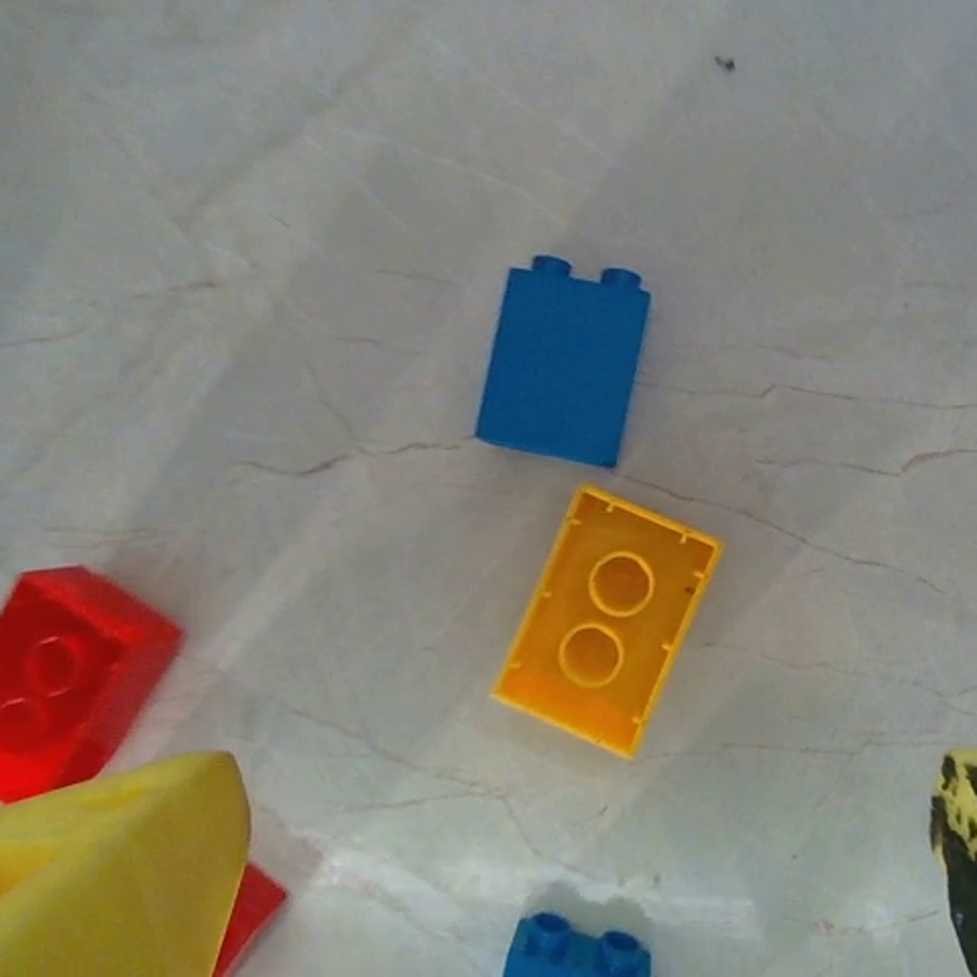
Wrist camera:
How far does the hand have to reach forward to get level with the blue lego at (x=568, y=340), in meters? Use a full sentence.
Only counting the approach direction, the blue lego at (x=568, y=340) is forward of the fingertip plane by 0.100 meters.
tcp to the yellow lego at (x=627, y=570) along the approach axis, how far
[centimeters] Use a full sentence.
Ignoring sideways offset, the yellow lego at (x=627, y=570) is ahead of the fingertips along the tool axis by 7.3 centimeters.
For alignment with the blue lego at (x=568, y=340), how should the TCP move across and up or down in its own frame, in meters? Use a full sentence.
Move the gripper 0.003 meters to the left and 0.026 meters up.
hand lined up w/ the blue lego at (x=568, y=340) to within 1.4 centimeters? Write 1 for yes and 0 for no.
0
